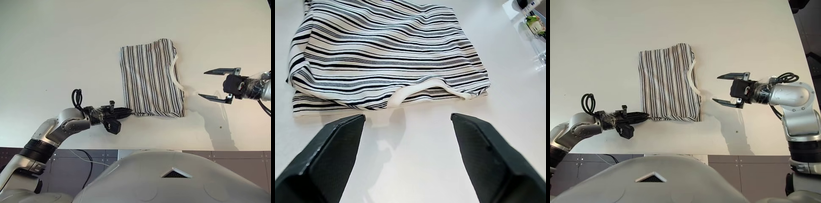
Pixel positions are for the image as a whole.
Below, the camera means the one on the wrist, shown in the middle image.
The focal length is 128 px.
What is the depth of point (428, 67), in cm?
23.4
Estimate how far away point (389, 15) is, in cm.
24.3
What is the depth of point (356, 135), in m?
0.089
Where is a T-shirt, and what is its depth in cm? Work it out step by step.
Location: (385, 54)
Opposite edges: (289, 63), (482, 63)
Span in the image = 482 − 289 = 193 px
Real span ≈ 34.3 cm
Distance from the camera = focal length × real span ÷ span in the image = 128 × 34.3 ÷ 193 = 22.7 cm
